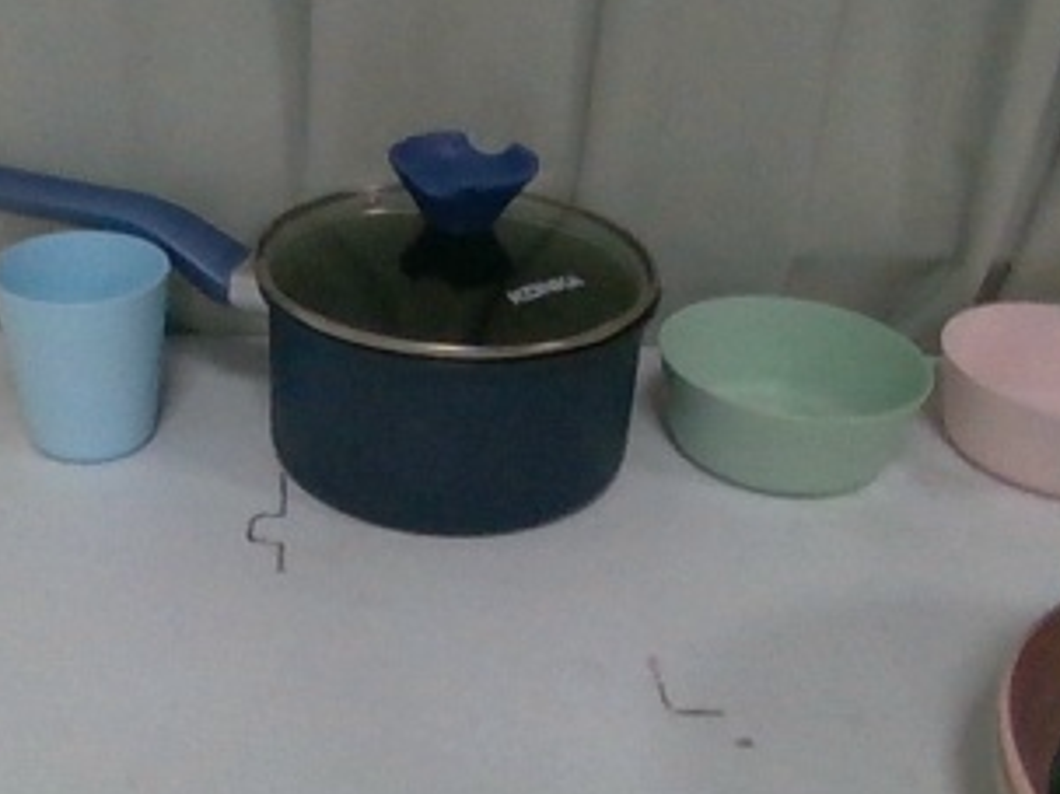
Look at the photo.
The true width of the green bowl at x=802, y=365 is 11cm.
